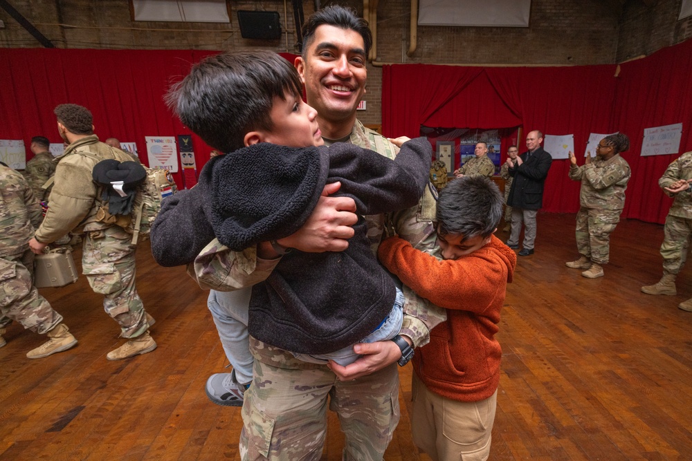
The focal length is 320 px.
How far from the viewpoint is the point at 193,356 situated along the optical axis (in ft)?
7.91

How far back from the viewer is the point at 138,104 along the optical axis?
6484mm

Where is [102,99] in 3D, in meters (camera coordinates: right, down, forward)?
(-4.86, -2.61, 6.32)

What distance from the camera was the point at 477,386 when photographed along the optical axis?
100 cm

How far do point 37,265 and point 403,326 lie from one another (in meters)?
2.94

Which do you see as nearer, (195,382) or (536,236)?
(195,382)

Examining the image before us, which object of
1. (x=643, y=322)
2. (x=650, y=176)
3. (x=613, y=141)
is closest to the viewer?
(x=643, y=322)

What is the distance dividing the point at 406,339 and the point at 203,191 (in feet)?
2.05

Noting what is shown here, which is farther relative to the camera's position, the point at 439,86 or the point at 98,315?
the point at 439,86

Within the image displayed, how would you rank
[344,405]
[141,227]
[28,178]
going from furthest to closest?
[28,178] > [141,227] > [344,405]

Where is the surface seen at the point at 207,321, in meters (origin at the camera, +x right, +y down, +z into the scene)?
(-1.29, 0.84, 2.95)

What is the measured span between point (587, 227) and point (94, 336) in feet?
17.8

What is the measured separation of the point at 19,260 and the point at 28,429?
1.34 metres

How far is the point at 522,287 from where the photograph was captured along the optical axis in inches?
139

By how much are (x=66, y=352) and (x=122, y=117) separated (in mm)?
5644

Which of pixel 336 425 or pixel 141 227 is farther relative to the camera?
pixel 141 227

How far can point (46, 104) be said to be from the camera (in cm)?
612

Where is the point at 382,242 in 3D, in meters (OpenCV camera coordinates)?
(0.11, 0.04, 0.99)

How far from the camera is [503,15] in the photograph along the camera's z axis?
6.80 meters

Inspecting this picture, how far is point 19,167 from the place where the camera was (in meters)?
6.10

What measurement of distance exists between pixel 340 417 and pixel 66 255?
2.62 m

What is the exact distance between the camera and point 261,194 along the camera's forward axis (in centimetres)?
61

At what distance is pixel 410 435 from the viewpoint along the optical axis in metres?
1.73
